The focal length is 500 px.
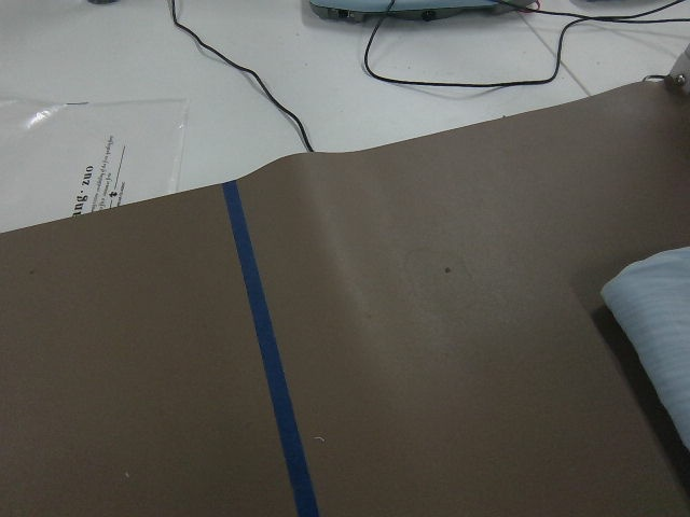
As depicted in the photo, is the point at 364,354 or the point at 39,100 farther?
the point at 39,100

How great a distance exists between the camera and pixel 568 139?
0.379 m

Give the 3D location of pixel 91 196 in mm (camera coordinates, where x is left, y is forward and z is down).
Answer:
(247, 486, -63)

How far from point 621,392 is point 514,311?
0.232 ft

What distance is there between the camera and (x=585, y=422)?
0.267 m

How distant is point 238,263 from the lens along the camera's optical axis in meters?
0.323

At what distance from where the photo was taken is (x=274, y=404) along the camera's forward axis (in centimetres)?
27.3

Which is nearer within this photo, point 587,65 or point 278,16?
point 587,65

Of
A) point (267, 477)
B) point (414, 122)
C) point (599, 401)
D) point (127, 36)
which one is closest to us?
point (267, 477)

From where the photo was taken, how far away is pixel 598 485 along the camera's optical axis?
25.0 centimetres

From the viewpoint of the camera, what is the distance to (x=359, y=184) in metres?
0.357

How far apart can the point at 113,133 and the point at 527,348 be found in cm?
46.8

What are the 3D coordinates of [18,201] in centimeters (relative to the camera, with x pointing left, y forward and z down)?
(31.5, 48.2, -5.7)

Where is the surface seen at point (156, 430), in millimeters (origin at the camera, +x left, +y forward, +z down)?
(100, 267, 90)

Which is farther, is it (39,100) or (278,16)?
(278,16)

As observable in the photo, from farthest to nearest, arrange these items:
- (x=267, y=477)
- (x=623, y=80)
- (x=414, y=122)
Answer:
(x=623, y=80)
(x=414, y=122)
(x=267, y=477)

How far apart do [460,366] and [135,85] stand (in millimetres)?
500

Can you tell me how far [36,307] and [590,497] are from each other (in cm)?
32.9

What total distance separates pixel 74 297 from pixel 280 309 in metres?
0.129

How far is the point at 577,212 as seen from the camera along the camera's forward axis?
343 mm

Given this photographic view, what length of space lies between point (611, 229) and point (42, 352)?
14.36 inches

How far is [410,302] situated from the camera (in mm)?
307

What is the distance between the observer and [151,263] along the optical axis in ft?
1.061
